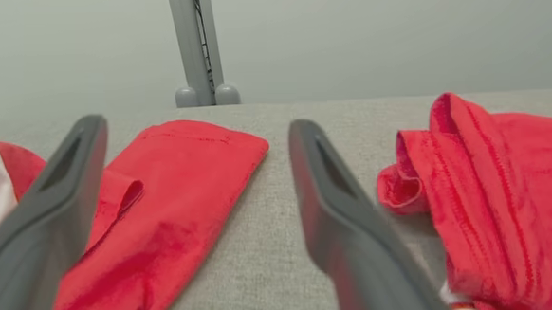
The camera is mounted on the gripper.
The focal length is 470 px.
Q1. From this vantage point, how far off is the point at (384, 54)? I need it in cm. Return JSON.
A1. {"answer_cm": 71.1}

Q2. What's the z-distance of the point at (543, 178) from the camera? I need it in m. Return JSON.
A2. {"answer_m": 0.259}

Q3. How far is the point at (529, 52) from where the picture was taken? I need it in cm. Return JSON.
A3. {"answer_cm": 69.0}

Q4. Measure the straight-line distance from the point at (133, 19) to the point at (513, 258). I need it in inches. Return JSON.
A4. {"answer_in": 25.3}

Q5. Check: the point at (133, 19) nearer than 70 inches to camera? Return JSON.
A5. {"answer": true}

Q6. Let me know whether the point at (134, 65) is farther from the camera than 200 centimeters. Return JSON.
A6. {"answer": false}

